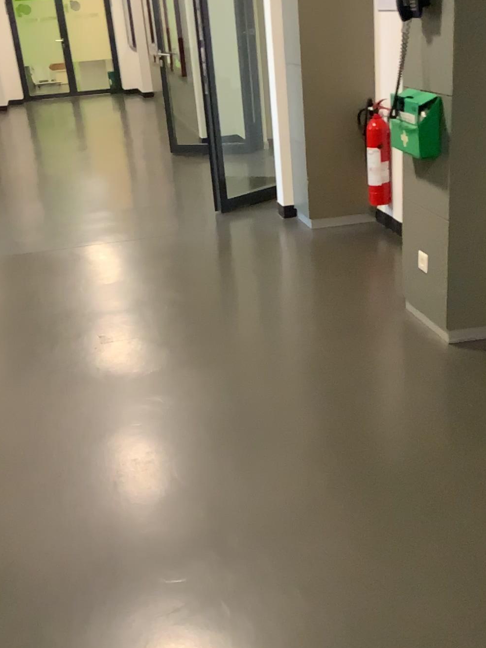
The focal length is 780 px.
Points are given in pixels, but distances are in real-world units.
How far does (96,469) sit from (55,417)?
469 mm

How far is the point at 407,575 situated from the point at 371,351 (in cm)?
147

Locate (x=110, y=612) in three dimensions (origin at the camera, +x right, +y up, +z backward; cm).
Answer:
(-35, -77, -211)

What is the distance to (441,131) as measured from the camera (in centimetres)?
318

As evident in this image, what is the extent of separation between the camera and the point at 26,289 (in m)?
4.67

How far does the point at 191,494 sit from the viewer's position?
259cm

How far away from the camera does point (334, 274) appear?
4.45 m

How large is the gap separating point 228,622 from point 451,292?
1883mm

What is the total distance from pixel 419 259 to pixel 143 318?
144 cm

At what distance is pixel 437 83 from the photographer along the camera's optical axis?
3211 mm

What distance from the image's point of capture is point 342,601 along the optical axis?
2055mm

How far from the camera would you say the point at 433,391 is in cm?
308

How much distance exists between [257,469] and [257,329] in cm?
122

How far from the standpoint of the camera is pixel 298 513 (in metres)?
2.44

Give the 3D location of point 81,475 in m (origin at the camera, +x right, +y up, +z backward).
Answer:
(-0.56, -0.53, -2.75)

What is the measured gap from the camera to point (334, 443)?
9.18ft

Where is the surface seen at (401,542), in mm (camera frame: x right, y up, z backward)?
(461, -638, -2253)
